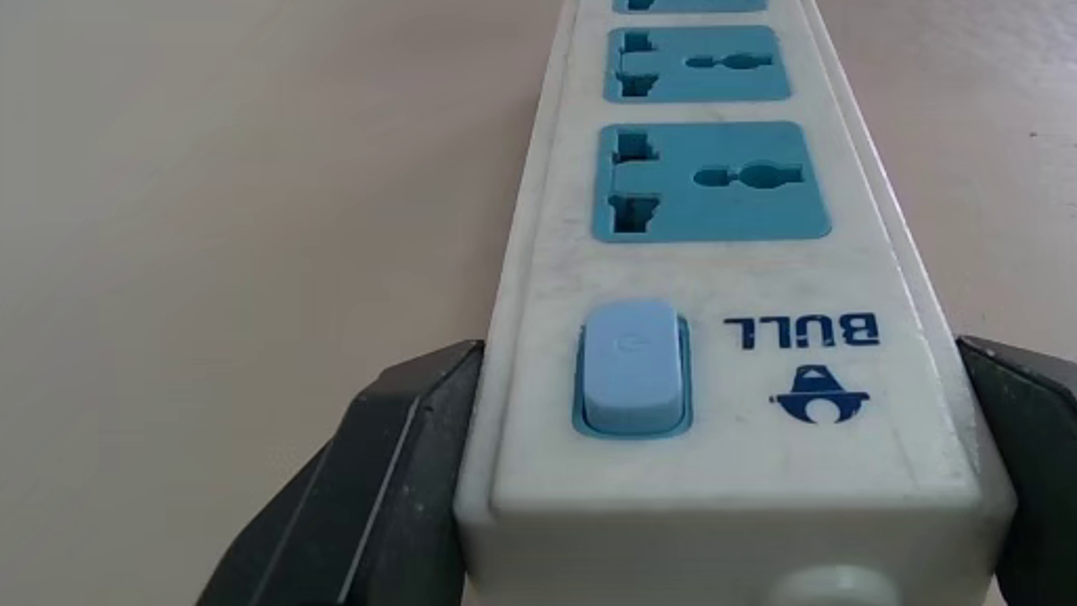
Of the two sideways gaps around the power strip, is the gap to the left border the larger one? yes
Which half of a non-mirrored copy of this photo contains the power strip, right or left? right
